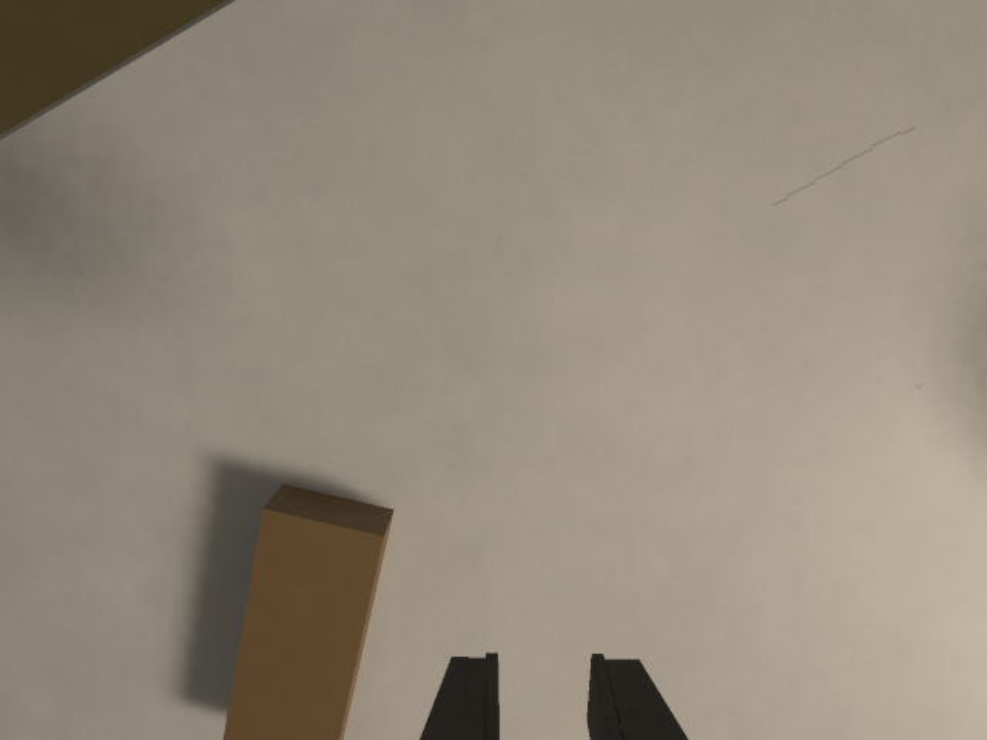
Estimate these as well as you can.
the surface at (500, 227) camera distance	18.8 cm
the block lateral position vs fingertips	Left 6.2 cm
lateral and vertical end effector move to the surface at (500, 227)	Left 0.6 cm; up 6.4 cm
the block distance from viewpoint	19.8 cm
the surface at (394, 178) left-right relation to gripper	Left
the surface at (64, 432) left or right of hand	Left
the surface at (394, 178) camera distance	18.6 cm
